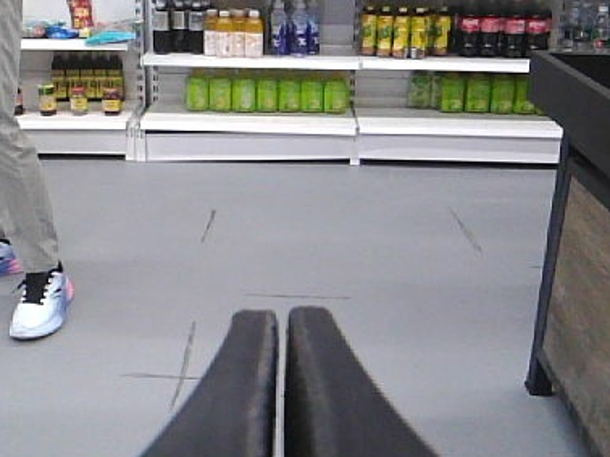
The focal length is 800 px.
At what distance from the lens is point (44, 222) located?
6.605 ft

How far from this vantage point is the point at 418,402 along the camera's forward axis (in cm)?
176.0

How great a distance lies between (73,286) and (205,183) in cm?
91.1

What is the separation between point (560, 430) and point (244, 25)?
2037 millimetres

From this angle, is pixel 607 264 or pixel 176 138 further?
pixel 176 138

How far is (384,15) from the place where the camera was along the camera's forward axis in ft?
10.555

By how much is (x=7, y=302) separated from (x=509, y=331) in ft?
4.266

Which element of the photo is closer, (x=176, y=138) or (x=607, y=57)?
(x=607, y=57)

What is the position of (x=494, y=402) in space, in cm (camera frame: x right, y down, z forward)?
(40.7, 37.5, 177.8)

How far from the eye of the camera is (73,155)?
128.85 inches

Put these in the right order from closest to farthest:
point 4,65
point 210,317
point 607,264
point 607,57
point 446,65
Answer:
point 607,264 < point 607,57 < point 4,65 < point 210,317 < point 446,65

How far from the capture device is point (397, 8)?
10.769 ft

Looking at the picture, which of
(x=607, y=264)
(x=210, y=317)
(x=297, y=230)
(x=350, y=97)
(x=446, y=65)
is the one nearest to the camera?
(x=607, y=264)

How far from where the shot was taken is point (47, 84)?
10.680ft

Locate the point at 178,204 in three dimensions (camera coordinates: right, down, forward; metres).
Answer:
(-0.452, -0.085, 2.813)

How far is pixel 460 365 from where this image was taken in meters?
1.909

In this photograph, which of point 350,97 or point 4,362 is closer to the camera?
point 4,362

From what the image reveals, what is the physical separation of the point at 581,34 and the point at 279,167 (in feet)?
4.584

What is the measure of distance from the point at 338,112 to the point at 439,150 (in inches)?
18.31

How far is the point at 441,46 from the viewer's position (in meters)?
3.280

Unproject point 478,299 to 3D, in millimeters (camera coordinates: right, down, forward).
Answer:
(471, 193, 2221)

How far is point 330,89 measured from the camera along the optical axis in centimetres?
335.1

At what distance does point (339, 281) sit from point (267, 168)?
102.2 cm
